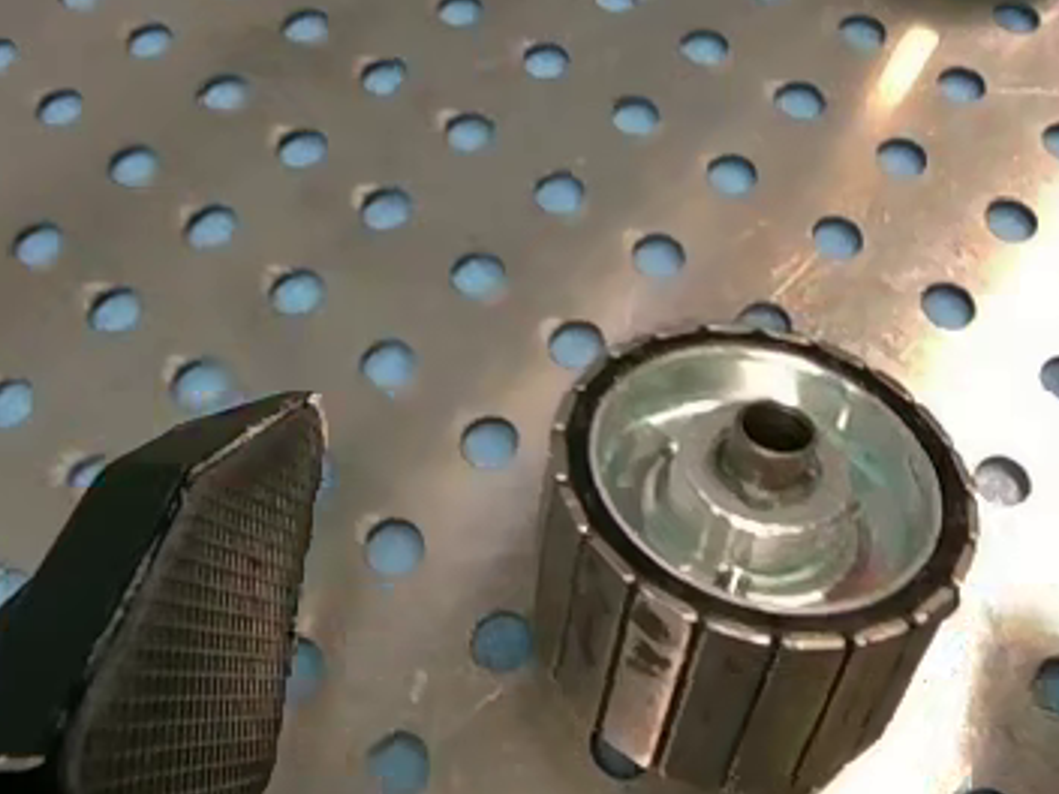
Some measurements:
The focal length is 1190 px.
How wide should I open the fingers to get around the shiny metal roller located at (756,530)? Give it in centimeters. -> Around 3.5 centimetres, I'd say.
what is distance of the shiny metal roller located at (756,530) to the camera
Give it in centimeters. -> 9.9 centimetres from the camera.
